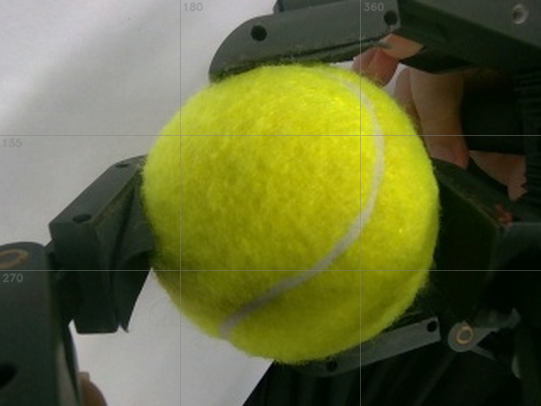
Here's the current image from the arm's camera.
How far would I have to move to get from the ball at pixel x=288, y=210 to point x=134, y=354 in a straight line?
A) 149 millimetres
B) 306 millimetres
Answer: A) 149 millimetres
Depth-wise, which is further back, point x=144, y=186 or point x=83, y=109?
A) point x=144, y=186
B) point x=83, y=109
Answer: B) point x=83, y=109
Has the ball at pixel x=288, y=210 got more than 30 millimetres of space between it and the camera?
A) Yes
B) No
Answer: A) Yes
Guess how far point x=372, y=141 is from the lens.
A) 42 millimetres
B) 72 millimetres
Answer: B) 72 millimetres
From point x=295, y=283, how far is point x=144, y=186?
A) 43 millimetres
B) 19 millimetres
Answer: A) 43 millimetres
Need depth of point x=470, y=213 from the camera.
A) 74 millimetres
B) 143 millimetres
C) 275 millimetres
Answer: A) 74 millimetres
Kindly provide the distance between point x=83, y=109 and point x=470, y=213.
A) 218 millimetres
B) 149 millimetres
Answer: B) 149 millimetres
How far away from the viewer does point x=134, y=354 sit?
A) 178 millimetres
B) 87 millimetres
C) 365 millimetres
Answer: A) 178 millimetres
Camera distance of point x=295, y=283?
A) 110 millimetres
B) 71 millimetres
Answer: B) 71 millimetres
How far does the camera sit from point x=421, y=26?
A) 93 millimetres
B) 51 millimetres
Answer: A) 93 millimetres
